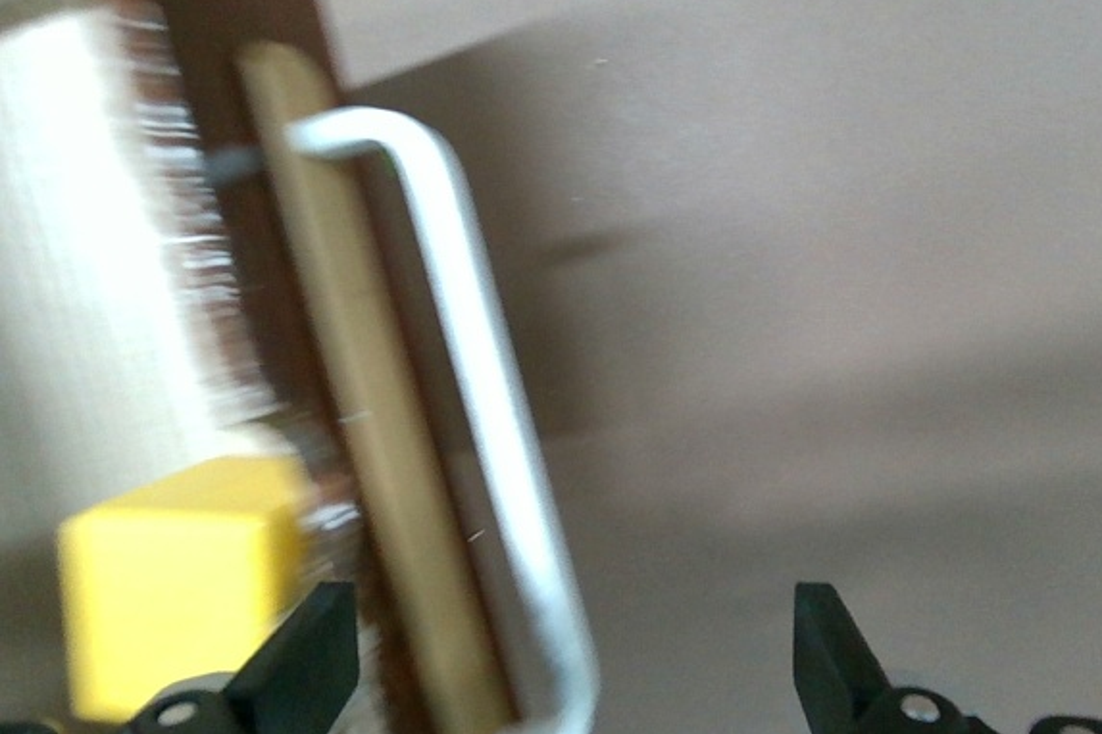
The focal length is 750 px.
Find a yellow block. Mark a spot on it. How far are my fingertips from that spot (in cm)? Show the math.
Where the fingertips would meet: at (574, 601), depth: about 16.4 cm
Yellow block: at (177, 569), depth: about 16.5 cm
Forward = object depth - fingertip depth = 16.5 - 16.4 = 0.1 cm
Right of the fingertips: about -8.9 cm
Down from the fingertips: about -0.6 cm
Total distance = sqrt(forward^2 + right^2 + down^2) = sqrt(0.1^2 + (-8.9)^2 + (-0.6)^2) = 8.9 cm
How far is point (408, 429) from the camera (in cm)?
18.6
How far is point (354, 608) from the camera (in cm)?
15.2
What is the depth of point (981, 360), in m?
0.293
